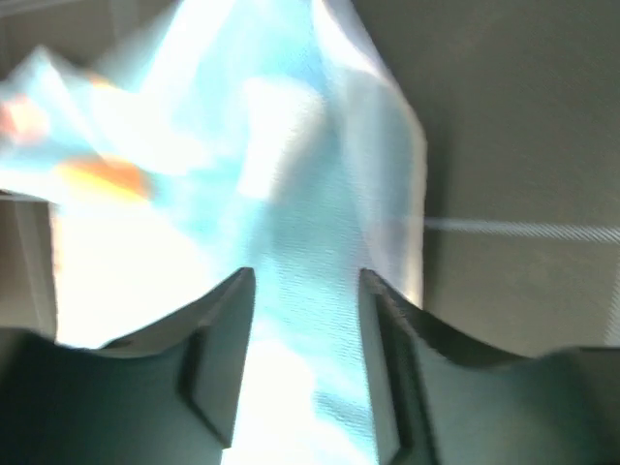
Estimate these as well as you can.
Q1. What's the distance from my viewpoint to the spot at column 27, row 273? A rough figure will do. Write numbers in words.
A1. Twenty-six centimetres.

Q2. Can you see whether the spot at column 123, row 152 or the spot at column 424, row 295 is farther from the camera?
A2. The spot at column 123, row 152.

Q3. What's the as-the-crow-flies distance from the spot at column 63, row 324 to the spot at column 123, row 152? A rough figure will do. Write numbers in words.
A3. Fourteen centimetres.

Q4. From this vantage point, how far off is the spot at column 63, row 324? A rough figure will do. Write numbers in words.
A4. Twenty-six centimetres.

Q5. What's the camera's distance to the spot at column 227, row 72? A rough figure will do. Write numbers in words.
A5. Seventeen centimetres.

Q6. Looking at this photo, what's the depth of the spot at column 415, row 286? A rough figure will do. Write numbers in words.
A6. Sixteen centimetres.

Q7. Compute the depth of the spot at column 369, row 32 in camera coordinates. A rough figure will do. Write numbers in words.
A7. Fifteen centimetres.

